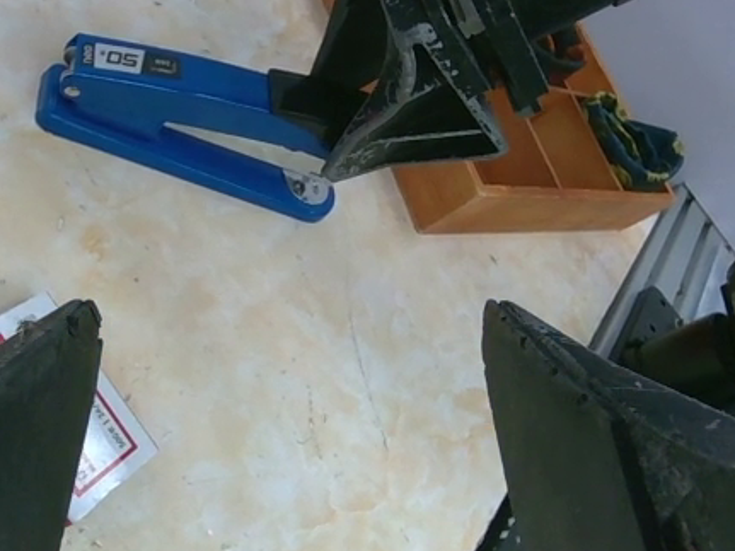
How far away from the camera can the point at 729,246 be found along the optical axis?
766 millimetres

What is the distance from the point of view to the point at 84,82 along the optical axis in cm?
27.4

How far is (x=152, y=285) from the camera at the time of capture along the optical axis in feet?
0.95

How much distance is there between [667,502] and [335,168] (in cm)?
25.2

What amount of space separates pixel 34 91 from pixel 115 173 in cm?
4.7

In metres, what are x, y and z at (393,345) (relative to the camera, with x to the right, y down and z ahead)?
(0.011, 0.034, 0.374)

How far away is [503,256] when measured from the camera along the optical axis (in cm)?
48.1

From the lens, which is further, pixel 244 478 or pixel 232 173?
pixel 232 173

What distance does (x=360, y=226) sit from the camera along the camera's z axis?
1.302 ft

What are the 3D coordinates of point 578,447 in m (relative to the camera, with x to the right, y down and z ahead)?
(0.028, 0.023, 0.105)

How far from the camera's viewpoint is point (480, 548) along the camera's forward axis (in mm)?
356

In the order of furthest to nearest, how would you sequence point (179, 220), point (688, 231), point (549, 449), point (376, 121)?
1. point (688, 231)
2. point (179, 220)
3. point (376, 121)
4. point (549, 449)

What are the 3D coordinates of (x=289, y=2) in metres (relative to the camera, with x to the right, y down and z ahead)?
(-0.049, -0.169, 0.443)

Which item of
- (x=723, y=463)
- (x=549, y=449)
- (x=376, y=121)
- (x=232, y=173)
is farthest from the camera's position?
(x=232, y=173)

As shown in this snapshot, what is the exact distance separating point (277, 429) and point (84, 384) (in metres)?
0.18

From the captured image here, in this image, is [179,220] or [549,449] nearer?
[549,449]

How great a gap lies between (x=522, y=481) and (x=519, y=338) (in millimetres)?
24

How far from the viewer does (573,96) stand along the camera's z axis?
55.3cm

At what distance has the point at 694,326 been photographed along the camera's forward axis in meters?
0.48

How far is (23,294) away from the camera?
252 millimetres

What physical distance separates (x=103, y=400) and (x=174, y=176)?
0.12 meters

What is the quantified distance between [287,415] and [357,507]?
0.05 m

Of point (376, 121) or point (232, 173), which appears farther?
point (232, 173)
